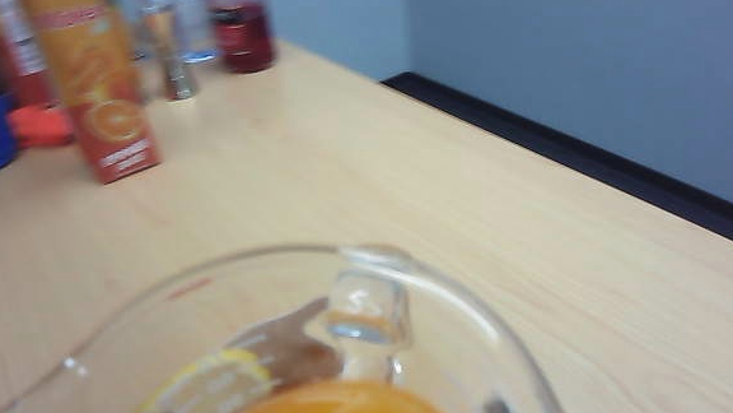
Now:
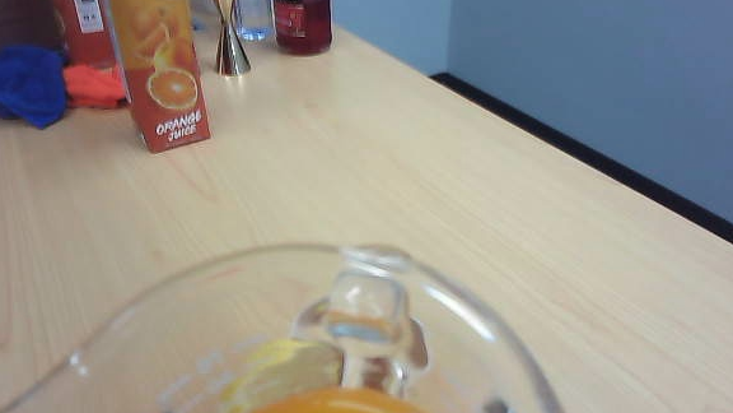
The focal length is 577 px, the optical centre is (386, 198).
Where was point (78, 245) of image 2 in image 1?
[34, 283]
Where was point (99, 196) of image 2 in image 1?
[53, 233]
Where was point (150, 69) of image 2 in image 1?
[89, 104]
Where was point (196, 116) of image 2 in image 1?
[143, 144]
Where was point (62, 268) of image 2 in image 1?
[20, 307]
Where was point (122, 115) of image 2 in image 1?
[72, 151]
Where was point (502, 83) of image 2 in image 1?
[460, 77]
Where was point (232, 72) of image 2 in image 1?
[179, 96]
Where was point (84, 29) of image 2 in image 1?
[25, 71]
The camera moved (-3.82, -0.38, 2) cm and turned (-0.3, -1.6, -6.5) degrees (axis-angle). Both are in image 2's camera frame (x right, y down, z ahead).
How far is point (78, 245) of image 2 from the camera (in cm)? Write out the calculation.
Same point in image 1: (34, 283)
Lens distortion: small
Corrected for the turn = (34, 283) rotated by (0.3, 1.6, 6.5) degrees = (49, 240)
Disparity in x = 49 − 78 = -29 px
Pixels from centre = 49 − 386 = -337 px
Depth = (focal length × move right − pixels from centre × move ahead) ÷ disparity = (577 × (-3.82) − (-337) × 2) ÷ (-29) = (-2204.14 − (-674)) ÷ (-29) = -1530.14 ÷ (-29) = 52.8 cm
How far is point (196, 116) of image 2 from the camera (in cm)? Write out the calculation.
Same point in image 1: (143, 144)
Lens distortion: small
Corrected for the turn = (143, 144) rotated by (0.3, 1.6, 6.5) degrees = (169, 116)
Disparity in x = 169 − 196 = -27 px
Pixels from centre = 169 − 386 = -217 px
Depth = (focal length × move right − pixels from centre × move ahead) ÷ disparity = (577 × (-3.82) − (-217) × 2) ÷ (-27) = (-2204.14 − (-434)) ÷ (-27) = -1770.14 ÷ (-27) = 65.6 cm
